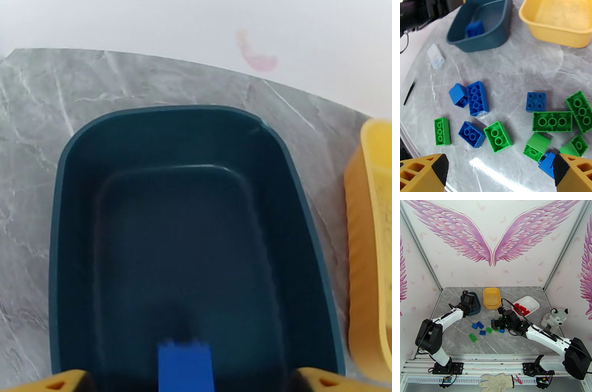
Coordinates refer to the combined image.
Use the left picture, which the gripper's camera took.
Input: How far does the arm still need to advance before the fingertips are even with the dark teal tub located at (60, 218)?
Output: 11.1 cm
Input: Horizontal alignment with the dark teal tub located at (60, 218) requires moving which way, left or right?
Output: left
